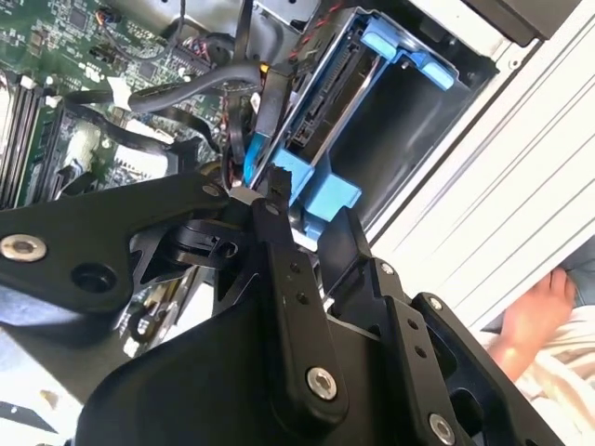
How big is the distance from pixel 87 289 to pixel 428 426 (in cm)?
6.7

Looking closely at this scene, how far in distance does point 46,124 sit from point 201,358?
0.33 metres

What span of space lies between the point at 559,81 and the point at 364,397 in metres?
0.37

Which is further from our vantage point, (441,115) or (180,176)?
(441,115)

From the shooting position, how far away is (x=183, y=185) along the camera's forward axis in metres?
0.10

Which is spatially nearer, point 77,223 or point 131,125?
point 77,223

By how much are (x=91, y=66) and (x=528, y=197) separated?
43.2 cm

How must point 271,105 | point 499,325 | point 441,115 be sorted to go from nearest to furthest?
point 271,105 → point 441,115 → point 499,325

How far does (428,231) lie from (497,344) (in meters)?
0.30

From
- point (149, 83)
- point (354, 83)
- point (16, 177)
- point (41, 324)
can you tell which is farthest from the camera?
point (16, 177)

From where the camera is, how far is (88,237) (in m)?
0.07

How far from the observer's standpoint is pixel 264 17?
292 millimetres

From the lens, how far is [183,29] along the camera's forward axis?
295 millimetres

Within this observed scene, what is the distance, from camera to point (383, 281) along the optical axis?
11.1 centimetres

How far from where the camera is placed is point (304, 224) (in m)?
0.22

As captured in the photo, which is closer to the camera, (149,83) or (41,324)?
(41,324)

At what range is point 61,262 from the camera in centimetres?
6.4

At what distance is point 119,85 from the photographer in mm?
207

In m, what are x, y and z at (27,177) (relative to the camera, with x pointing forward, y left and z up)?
(0.325, 0.241, 0.040)

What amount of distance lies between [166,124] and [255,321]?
285 millimetres

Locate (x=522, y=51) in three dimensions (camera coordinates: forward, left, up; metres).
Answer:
(0.156, -0.097, 0.073)

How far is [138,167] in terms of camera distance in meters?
0.34

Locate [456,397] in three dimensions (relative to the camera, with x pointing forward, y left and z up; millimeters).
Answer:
(98, -43, -47)
